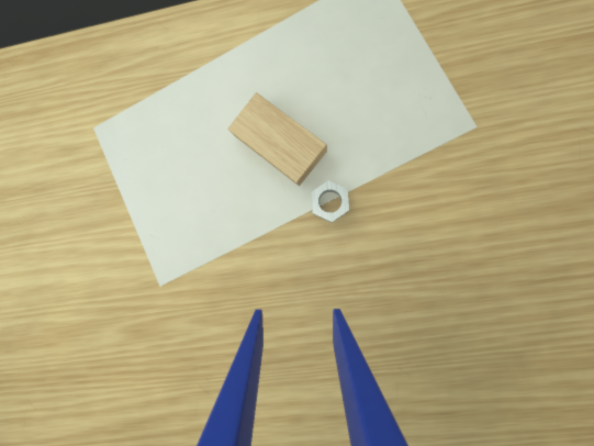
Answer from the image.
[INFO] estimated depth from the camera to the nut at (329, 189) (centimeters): 38
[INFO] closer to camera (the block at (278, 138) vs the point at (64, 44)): block at (278, 138)
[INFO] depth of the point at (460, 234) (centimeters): 38
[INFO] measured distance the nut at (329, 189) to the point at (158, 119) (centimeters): 23
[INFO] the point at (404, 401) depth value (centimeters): 38
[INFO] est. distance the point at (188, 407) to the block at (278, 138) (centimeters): 32
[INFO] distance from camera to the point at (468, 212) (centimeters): 38
